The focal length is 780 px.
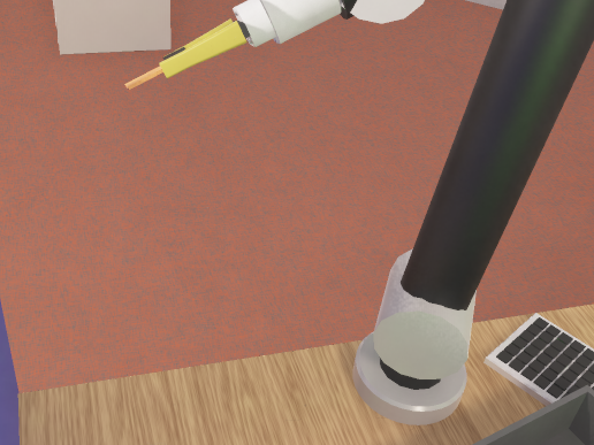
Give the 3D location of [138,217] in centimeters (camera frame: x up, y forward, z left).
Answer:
(1.3, 217.0, 44.5)

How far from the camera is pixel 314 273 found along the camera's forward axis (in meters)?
2.063

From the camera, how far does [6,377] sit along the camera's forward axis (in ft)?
2.666

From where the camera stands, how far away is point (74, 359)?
5.751ft

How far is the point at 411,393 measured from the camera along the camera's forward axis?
0.946m

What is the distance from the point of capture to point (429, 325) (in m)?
0.859

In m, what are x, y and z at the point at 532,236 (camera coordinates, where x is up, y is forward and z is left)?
(-0.041, 2.284, -0.688)

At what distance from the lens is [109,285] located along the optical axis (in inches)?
76.73

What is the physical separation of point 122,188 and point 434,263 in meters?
1.588

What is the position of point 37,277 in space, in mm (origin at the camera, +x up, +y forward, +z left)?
(-140, 1945, 657)

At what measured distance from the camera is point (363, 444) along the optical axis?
923 millimetres

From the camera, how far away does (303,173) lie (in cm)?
242.1

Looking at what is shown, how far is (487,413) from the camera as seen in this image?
97.9 cm
